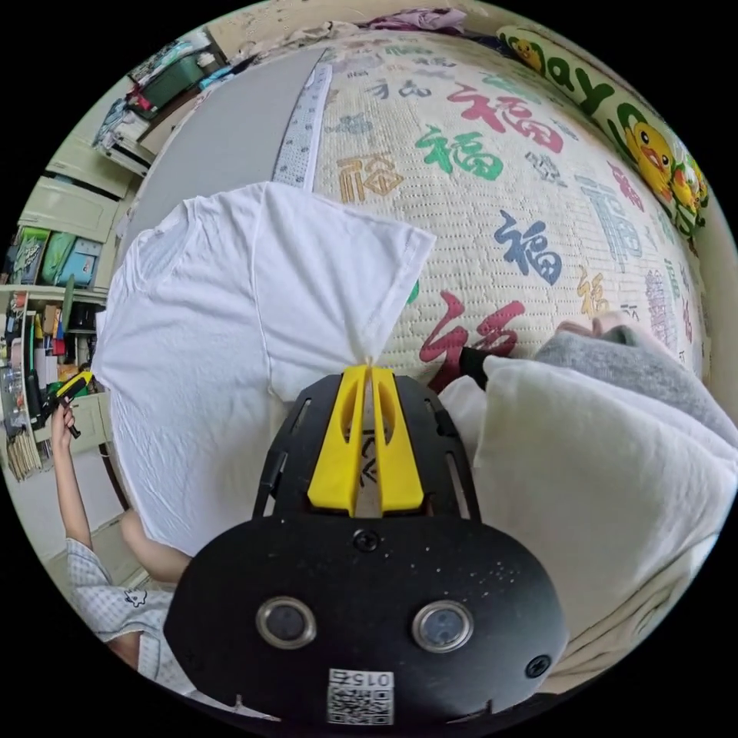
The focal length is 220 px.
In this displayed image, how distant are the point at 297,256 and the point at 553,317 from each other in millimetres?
320

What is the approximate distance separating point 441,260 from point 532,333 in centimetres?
13.4

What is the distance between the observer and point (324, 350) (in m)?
0.241

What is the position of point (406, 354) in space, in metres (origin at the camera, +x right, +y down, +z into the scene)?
(0.038, -0.020, 0.232)

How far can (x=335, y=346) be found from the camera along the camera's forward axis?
0.786ft

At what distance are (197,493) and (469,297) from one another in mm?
513

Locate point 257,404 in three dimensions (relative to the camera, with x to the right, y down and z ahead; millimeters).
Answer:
(-141, 39, 246)

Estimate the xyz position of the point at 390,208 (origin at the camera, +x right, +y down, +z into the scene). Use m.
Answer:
(0.023, -0.199, 0.217)

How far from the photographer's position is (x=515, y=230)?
19.5cm

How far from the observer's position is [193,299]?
241 mm

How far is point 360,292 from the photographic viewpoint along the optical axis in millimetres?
232

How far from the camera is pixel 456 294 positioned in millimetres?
217

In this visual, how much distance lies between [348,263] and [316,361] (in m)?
0.120

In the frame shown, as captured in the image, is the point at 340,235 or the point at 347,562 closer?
the point at 347,562

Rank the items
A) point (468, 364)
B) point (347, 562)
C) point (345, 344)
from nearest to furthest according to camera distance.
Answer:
1. point (347, 562)
2. point (468, 364)
3. point (345, 344)

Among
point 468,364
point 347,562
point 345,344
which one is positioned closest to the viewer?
point 347,562

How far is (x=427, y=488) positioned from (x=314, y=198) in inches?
12.96

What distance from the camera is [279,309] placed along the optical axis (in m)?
0.238

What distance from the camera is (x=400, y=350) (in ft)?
0.761

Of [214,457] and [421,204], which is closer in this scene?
[421,204]

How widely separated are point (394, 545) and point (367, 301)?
225 mm

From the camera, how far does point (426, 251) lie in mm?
216

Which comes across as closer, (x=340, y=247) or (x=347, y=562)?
(x=347, y=562)
